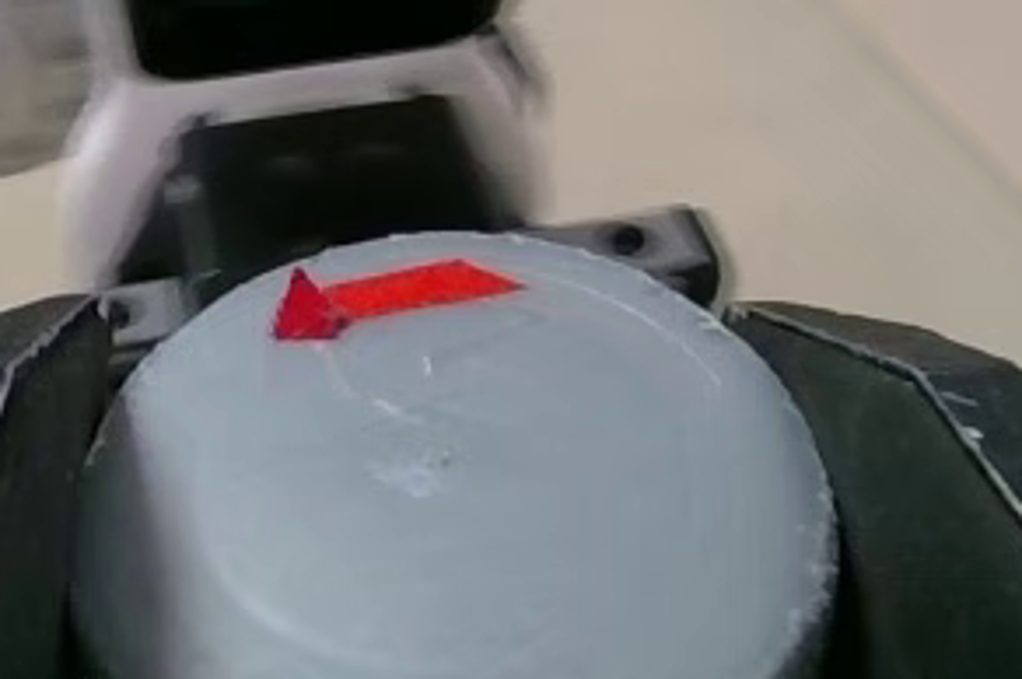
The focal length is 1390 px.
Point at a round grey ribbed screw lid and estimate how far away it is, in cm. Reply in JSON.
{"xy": [453, 593], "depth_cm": 7.9}
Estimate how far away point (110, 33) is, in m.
0.149
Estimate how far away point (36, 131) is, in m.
0.257
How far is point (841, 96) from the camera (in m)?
0.461
